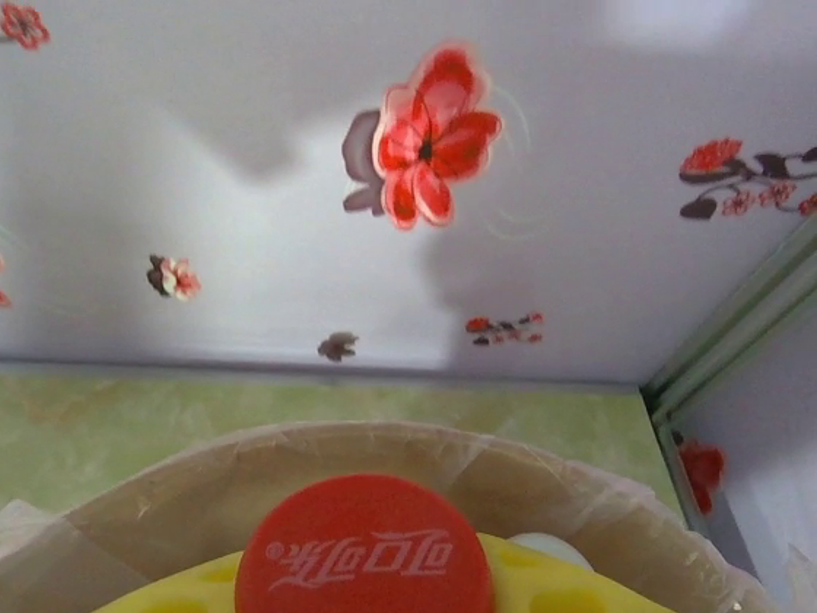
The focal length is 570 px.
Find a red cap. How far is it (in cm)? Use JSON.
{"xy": [365, 583], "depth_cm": 6.7}
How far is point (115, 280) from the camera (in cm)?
41.4
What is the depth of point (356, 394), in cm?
48.5
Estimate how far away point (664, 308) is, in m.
0.45
